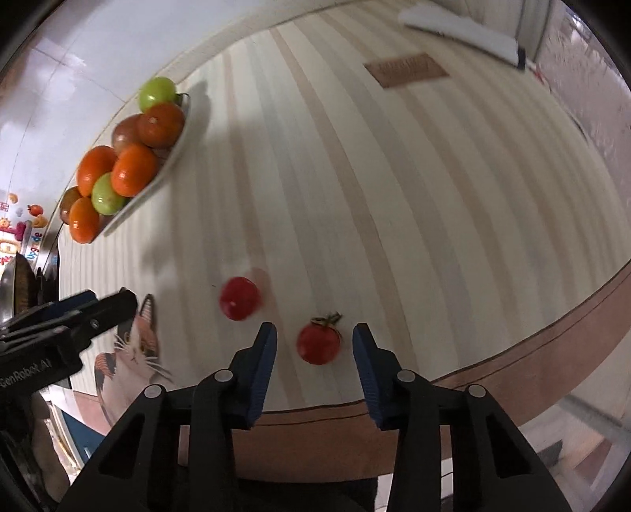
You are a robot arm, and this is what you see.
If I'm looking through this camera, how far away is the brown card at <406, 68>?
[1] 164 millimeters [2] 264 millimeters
1
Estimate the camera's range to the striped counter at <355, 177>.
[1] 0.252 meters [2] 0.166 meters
2
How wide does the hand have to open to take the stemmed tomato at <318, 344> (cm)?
2.8 centimeters
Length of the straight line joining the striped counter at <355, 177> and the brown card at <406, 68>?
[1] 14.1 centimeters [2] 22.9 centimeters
1
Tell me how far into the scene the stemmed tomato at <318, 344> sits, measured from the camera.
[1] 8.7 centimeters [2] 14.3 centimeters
2
